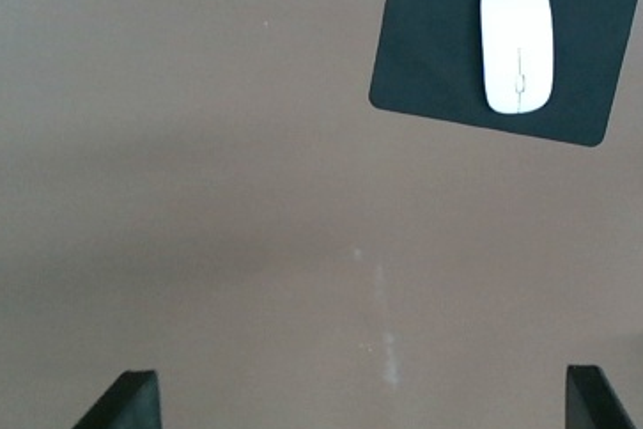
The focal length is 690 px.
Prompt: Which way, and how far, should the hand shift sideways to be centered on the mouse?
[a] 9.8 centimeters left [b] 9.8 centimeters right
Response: [b] 9.8 centimeters right

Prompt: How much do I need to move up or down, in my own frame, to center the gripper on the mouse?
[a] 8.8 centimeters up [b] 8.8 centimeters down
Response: [a] 8.8 centimeters up

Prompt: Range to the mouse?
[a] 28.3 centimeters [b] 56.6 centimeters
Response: [b] 56.6 centimeters

